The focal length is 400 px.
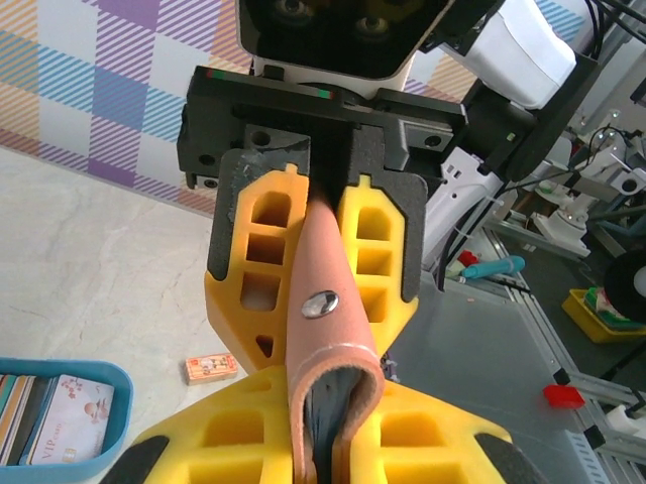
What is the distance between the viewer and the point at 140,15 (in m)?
0.613

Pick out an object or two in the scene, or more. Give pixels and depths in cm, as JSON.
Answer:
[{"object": "counter", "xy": [91, 271], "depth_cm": 53.4}, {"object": "credit cards", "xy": [61, 403], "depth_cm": 37.3}, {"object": "orange tag", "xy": [210, 368], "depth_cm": 47.6}, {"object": "metal snap", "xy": [320, 303], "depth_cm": 6.3}, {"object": "blue tray", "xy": [123, 397], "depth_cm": 40.1}]

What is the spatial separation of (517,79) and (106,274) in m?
0.535

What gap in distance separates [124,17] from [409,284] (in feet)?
2.299

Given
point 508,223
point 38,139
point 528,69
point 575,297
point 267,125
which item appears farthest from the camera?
point 575,297

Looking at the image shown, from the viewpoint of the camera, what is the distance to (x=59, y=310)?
475 millimetres

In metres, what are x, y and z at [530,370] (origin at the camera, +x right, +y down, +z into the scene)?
(0.397, 0.237, 0.732)

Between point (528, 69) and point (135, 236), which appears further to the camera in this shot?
point (135, 236)

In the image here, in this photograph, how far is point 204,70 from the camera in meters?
0.123

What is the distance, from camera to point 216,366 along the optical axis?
1.576ft

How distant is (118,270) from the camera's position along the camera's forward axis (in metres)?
0.553

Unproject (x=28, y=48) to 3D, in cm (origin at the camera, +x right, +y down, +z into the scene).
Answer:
(-47.3, -31.9, 64.3)

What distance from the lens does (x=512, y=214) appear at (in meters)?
1.312

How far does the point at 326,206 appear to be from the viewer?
119 mm

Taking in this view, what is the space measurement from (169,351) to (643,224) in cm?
526.8

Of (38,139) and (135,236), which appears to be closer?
(135,236)

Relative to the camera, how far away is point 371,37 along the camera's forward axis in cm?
10.2

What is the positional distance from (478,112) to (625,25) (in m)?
0.342
